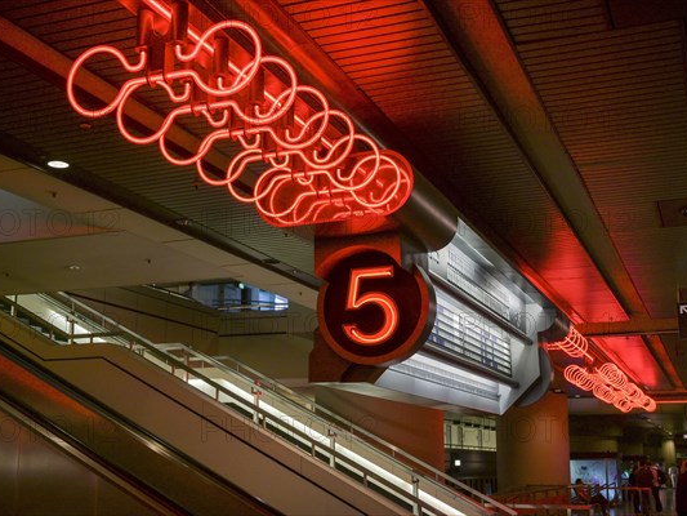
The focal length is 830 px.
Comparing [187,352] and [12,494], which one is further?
[187,352]

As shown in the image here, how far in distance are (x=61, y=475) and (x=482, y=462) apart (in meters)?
25.1

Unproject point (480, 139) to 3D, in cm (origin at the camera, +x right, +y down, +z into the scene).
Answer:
(99, -85, 603)

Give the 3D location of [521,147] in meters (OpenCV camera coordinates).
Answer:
(1.33, -0.83, 6.25)

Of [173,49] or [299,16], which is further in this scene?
[299,16]

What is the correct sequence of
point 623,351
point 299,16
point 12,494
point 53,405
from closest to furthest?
point 299,16 → point 12,494 → point 53,405 → point 623,351

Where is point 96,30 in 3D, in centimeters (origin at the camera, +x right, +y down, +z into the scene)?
(-135, -124, 451)

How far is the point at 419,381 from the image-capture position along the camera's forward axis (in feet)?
28.5

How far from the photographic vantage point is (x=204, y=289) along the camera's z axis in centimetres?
2277

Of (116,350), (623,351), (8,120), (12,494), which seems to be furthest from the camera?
(623,351)

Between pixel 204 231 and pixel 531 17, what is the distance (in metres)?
5.47

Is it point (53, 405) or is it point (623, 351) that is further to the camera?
point (623, 351)

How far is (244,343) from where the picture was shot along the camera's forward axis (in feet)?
65.7

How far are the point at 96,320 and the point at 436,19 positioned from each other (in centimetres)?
1165

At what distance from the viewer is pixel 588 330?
45.9 feet

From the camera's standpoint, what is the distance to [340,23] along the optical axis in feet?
14.5

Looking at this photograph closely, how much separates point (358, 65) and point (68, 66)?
1740mm

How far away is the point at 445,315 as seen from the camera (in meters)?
8.55

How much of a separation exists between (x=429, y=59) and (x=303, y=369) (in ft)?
46.9

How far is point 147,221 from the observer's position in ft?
28.0

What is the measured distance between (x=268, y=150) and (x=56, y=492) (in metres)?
3.68

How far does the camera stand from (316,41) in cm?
462

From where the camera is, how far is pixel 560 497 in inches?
551
